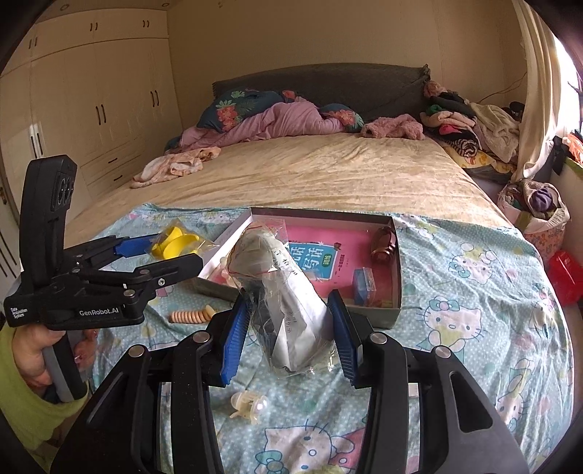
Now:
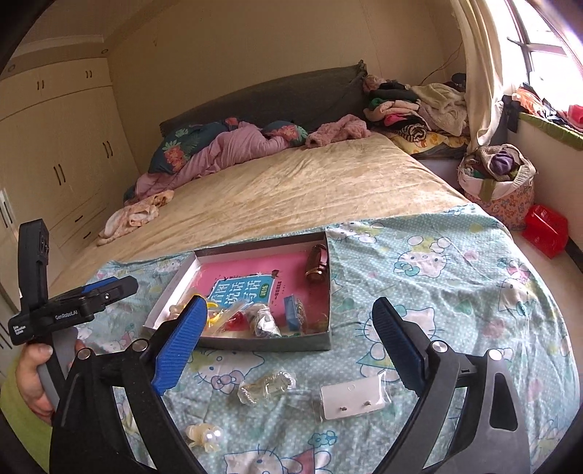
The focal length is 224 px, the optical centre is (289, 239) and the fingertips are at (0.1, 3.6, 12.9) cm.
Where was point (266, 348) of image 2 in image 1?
[331, 318]
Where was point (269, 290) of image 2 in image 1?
[332, 261]
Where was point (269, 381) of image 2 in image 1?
[333, 352]
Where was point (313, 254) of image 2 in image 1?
[377, 235]
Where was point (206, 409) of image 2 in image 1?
[252, 375]
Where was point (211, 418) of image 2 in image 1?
[255, 385]
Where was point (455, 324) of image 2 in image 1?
[496, 328]
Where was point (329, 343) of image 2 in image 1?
[394, 322]
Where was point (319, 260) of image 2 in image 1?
[389, 241]
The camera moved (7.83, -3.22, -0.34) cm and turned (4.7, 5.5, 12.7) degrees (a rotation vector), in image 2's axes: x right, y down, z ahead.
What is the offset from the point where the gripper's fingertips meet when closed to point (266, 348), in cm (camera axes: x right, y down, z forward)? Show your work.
Match in image 1: (331, 318)
Lens distortion: too large to triangulate
Depth by eye ~ 26.2 cm
Right of the camera ~ -2.9 cm
Down from the camera ~ 14.0 cm
From the fingertips = (right, down, depth) - fingertips = (-2.9, 14.0, 26.2) - (0.1, 3.6, 12.9) = (-3.0, 10.4, 13.3) cm
Would the fingertips close on that exact spot? no
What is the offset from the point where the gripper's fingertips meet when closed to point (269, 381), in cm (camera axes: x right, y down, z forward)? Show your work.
Match in image 1: (333, 352)
Lens distortion: too large to triangulate
Depth by eye ~ 21.9 cm
Right of the camera ~ -2.3 cm
Down from the camera ~ 16.3 cm
From the fingertips = (right, down, depth) - fingertips = (-2.3, 16.3, 21.9) - (0.1, 3.6, 12.9) = (-2.4, 12.7, 9.0) cm
Would the fingertips close on that exact spot? no
